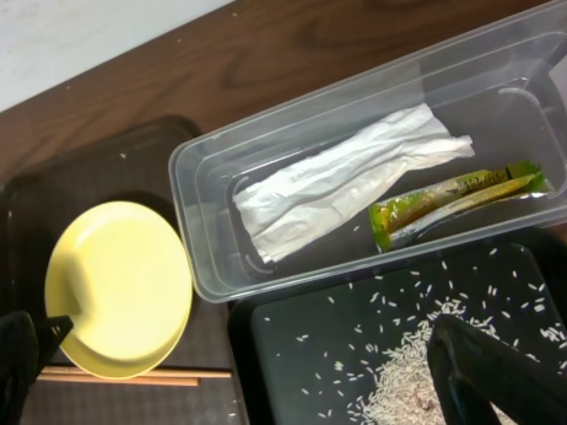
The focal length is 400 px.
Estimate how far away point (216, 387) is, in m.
0.389
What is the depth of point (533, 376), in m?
0.065
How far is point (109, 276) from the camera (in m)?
0.449
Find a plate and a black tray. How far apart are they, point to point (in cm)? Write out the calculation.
Plate: pixel (117, 278), depth ~ 44.6 cm
Black tray: pixel (281, 361), depth ~ 37.3 cm
Gap across the image ~ 18.6 cm
Depth gap = 44.6 - 37.3 = 7.3 cm
Total distance = sqrt(gap across the image**2 + depth gap**2) = sqrt(18.6**2 + 7.3**2) = 20.0 cm
